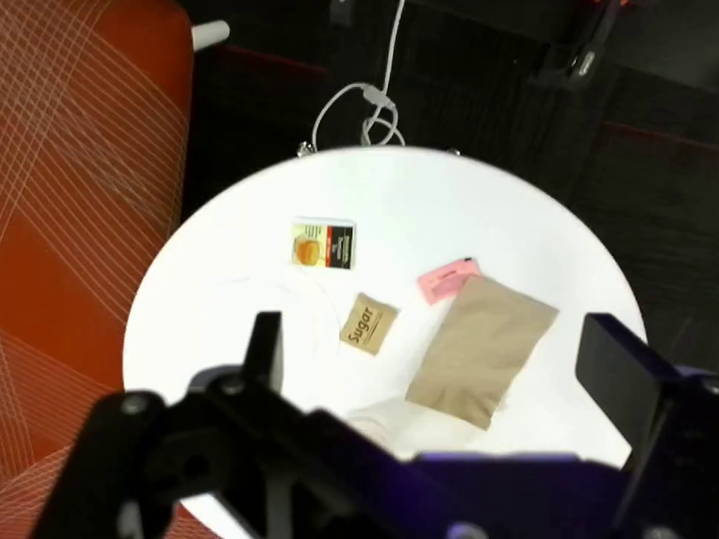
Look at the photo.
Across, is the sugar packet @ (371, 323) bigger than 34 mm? Yes.
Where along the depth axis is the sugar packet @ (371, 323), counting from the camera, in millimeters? Roughly 604 mm.
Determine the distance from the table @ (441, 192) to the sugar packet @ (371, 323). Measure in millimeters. Roughly 162 mm.
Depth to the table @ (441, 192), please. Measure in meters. Roughly 0.545 m.
